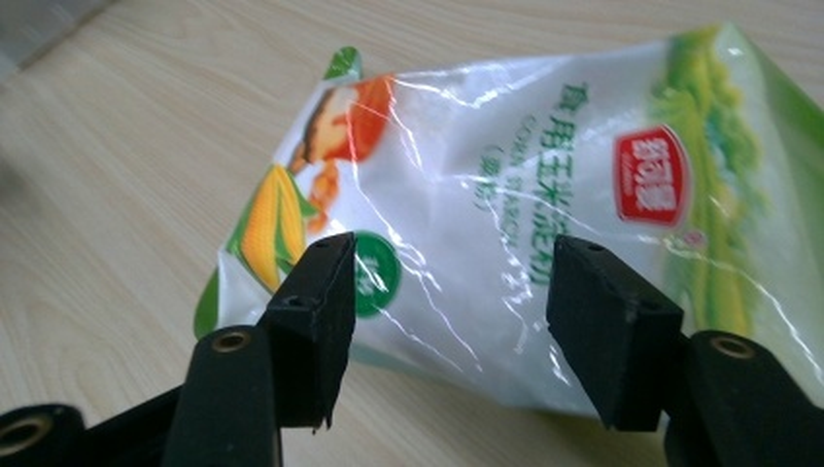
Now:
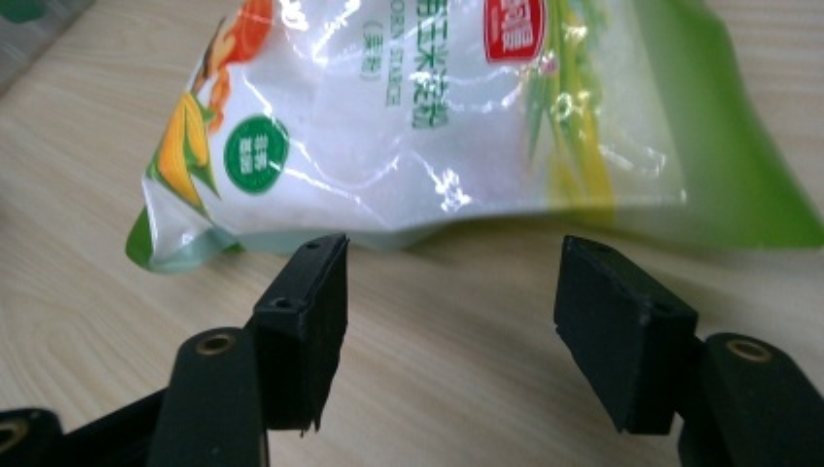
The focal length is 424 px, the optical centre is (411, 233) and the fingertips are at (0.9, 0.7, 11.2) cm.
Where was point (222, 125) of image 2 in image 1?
[325, 228]
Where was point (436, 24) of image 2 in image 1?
[559, 158]
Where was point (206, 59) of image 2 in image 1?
[308, 137]
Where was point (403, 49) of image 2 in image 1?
[521, 178]
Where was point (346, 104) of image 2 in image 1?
[461, 234]
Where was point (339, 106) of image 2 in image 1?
[453, 235]
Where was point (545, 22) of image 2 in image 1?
[689, 188]
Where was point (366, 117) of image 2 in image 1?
[481, 255]
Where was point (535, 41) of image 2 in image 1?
[677, 208]
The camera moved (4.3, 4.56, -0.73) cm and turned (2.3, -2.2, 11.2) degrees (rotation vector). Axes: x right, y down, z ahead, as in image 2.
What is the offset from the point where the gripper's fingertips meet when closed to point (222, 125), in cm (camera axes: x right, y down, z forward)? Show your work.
In image 1: (325, 228)
Lens distortion: small
With the camera's turn undone = (325, 228) rotated by (-2.3, 2.2, -11.2) degrees = (344, 260)
Shift in y = 260 - 125 = 135 px
Pixels from centre = 260 - 233 = 27 px
Depth = (focal length * move down - pixels from centre * move ahead) / shift = (424 * 4.56 - 27 * (-0.73)) / 135 = (1933.44 - (-19.71)) / 135 = 1953.15 / 135 = 14.5 cm
Right of the camera = (x - centre x) * depth / focal length = (222 - 411) * 14.5 / 424 = -6.5 cm
Down from the camera = (y - centre y) * depth / focal length = (125 - 233) * 14.5 / 424 = -3.7 cm
From the fingertips = (right, down, depth) - fingertips = (-6.5, -3.7, 14.5) - (0.9, 0.7, 11.2) = (-7.4, -4.4, 3.3) cm
Would closing now pinch that exact spot? no
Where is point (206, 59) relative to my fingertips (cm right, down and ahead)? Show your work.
In image 1: (308, 137)
Lens distortion: small
With the camera's turn undone = (308, 137) rotated by (-2.3, 2.2, -11.2) degrees = (311, 175)
Shift in y = 175 - 59 = 116 px
Pixels from centre = 175 - 233 = -58 px
Depth = (focal length * move down - pixels from centre * move ahead) / shift = (424 * 4.56 - (-58) * (-0.73)) / 116 = (1933.44 - 42.34) / 116 = 1891.1 / 116 = 16.3 cm
Right of the camera = (x - centre x) * depth / focal length = (206 - 411) * 16.3 / 424 = -7.9 cm
Down from the camera = (y - centre y) * depth / focal length = (59 - 233) * 16.3 / 424 = -6.7 cm
From the fingertips = (right, down, depth) - fingertips = (-7.9, -6.7, 16.3) - (0.9, 0.7, 11.2) = (-8.8, -7.4, 5.1) cm
Would closing now pinch that exact spot? no
